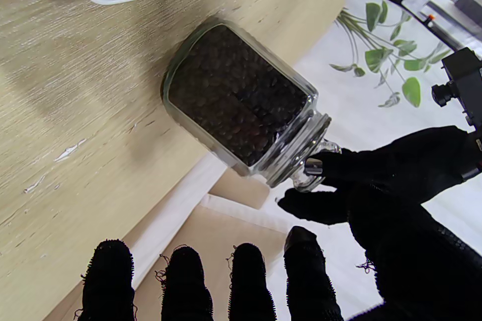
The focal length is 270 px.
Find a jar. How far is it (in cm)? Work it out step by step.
Position in the image: (239, 93)
Endpoints: (177, 49), (307, 155)
Size in the image = √((307 - 177)² + (155 - 49)²) = 168 px
Physical size ≈ 15.0 cm
Depth = focal length × physical size / size in the image = 270 × 15.0 / 168 = 24.1 cm
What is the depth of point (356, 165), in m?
0.271
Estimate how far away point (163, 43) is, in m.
0.216
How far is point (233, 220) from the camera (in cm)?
59.7
